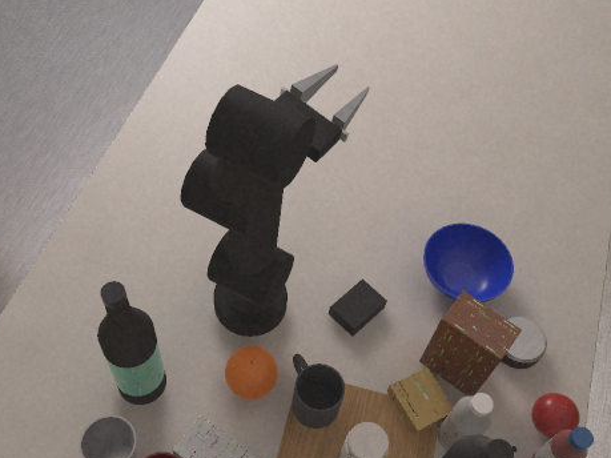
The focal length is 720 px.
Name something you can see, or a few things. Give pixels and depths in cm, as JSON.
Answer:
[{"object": "cup", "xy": [109, 446], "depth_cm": 106.2}, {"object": "can", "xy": [526, 344], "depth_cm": 117.5}]

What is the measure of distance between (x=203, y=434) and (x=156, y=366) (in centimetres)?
12.1

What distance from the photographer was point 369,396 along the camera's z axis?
3.747 feet

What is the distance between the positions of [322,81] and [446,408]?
0.55m

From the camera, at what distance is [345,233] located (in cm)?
131.1

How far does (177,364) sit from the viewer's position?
1149 millimetres

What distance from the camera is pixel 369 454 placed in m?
0.99

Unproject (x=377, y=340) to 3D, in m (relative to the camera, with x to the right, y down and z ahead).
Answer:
(0.121, 0.187, 1.198)

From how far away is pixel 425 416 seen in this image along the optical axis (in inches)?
43.36

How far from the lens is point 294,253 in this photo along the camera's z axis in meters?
1.28

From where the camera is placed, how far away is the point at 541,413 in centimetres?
109.4

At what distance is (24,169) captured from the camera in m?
2.34

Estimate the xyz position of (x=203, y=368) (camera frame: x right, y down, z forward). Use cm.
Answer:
(-16.5, 22.4, 114.9)
